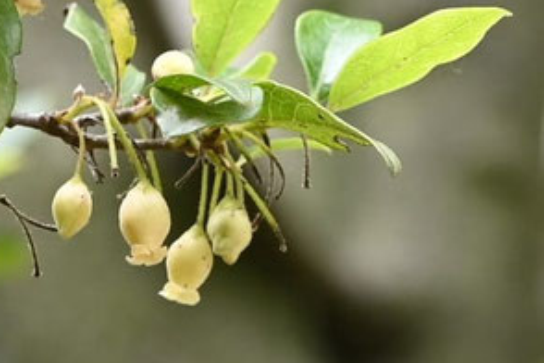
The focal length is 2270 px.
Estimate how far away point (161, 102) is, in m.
0.282
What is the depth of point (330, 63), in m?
0.318
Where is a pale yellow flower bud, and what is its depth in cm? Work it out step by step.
Location: (145, 225)
Opposite edges: (143, 182), (147, 263)
Span in pixels = sqrt((147 - 143)^2 + (263 - 182)^2) = 81 px
Real span ≈ 1.0 cm
Depth = focal length * real span / span in pixels = 2270 * 1.0 / 81 = 28.0 cm
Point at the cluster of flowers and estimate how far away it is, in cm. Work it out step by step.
Location: (158, 221)
Opposite edges: (78, 173), (210, 271)
Span in pixels = sqrt((210 - 78)^2 + (271 - 173)^2) = 164 px
Real span ≈ 2.1 cm
Depth = focal length * real span / span in pixels = 2270 * 2.1 / 164 = 29.1 cm
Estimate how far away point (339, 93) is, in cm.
30.7
